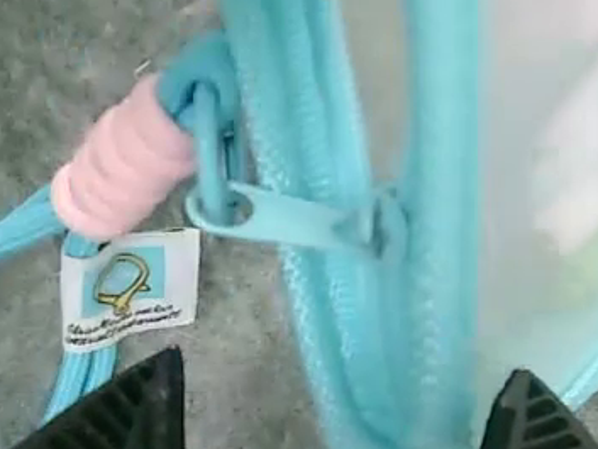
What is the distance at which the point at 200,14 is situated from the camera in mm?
174

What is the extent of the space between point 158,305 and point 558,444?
0.323 feet

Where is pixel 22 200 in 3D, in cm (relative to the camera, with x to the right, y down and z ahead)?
(-6.1, -0.5, 16.5)

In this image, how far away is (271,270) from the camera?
0.184m

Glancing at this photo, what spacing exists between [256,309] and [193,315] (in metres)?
0.015

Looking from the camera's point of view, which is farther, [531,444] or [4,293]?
[4,293]

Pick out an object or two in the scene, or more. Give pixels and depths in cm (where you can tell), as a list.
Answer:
- small paper tag [129,287]: 17.2 cm
- pink bead [117,158]

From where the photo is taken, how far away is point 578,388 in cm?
20.6

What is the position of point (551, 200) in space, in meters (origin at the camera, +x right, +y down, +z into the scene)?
(0.066, -0.006, 0.207)

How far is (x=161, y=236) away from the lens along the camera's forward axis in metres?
0.173

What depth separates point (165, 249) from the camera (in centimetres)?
17.4

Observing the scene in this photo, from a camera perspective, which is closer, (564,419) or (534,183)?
(564,419)

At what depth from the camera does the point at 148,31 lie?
0.171m

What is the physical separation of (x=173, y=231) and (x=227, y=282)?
0.060ft

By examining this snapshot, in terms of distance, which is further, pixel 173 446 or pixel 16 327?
pixel 16 327

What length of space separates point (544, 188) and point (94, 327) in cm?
12.1

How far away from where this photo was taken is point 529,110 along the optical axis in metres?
0.203

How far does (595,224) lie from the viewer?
0.695ft
